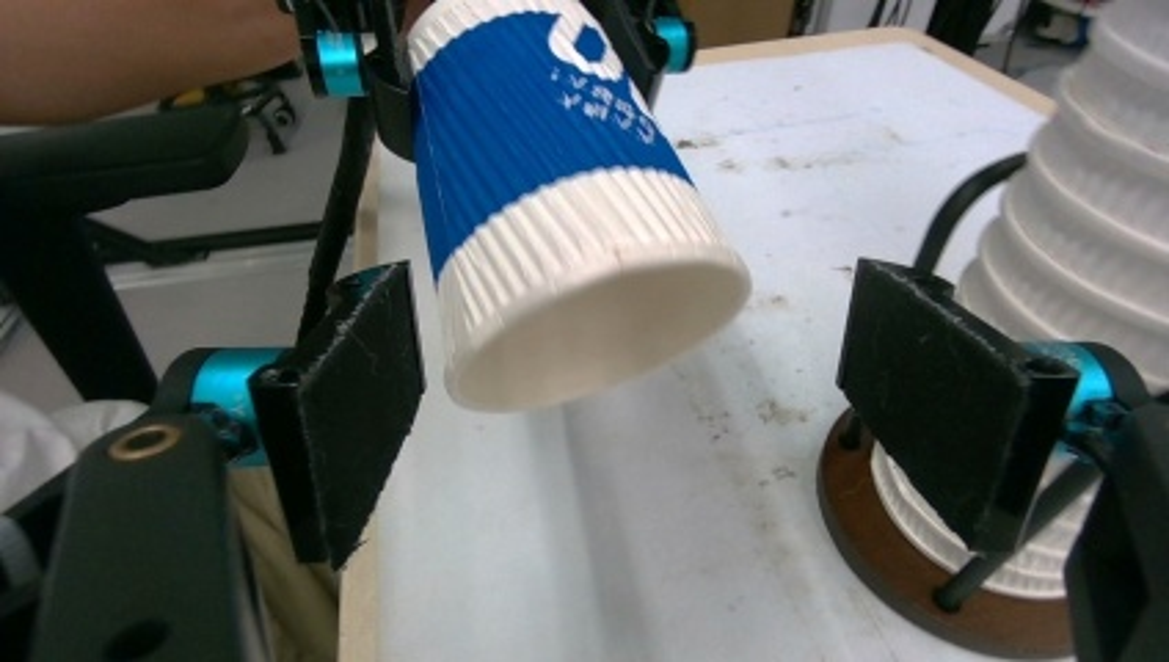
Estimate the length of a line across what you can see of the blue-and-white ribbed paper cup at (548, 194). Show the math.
True span ~ 5.7 cm
Opposite edges: (425, 212), (687, 176)
Apparent span = sqrt((687 - 425)**2 + (212 - 176)**2) = 264 px
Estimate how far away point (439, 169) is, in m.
0.130
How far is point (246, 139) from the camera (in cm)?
39.9
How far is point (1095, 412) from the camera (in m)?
0.070
